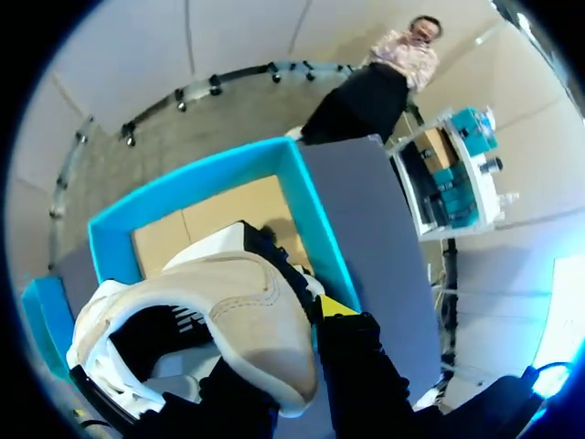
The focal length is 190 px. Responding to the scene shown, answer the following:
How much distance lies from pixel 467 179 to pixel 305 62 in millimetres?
1698

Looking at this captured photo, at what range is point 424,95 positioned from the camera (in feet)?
4.728

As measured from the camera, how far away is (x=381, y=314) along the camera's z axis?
0.417 m

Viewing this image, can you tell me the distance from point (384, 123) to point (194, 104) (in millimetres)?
1374

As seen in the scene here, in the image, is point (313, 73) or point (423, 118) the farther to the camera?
point (423, 118)

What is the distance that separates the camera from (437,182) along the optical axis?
1074 mm

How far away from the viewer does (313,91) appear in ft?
4.561

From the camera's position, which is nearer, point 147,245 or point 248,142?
point 147,245

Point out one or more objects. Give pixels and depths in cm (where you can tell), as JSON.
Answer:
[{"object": "shoebox", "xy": [302, 197], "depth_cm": 29.4}, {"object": "shoe", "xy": [228, 311]}]

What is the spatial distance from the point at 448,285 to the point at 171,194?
2157mm

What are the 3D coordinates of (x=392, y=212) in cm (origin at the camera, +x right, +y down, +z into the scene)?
(22.8, -3.2, 47.0)

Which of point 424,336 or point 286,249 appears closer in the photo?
point 286,249

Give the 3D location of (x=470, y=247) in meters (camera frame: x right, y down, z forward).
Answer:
(1.515, 0.207, 1.284)

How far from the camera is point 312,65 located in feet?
4.543

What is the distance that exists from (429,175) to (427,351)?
1119 mm

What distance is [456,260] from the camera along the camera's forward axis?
4.762 feet

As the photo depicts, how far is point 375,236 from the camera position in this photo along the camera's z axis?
1.460 ft

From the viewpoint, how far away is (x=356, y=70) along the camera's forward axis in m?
0.875
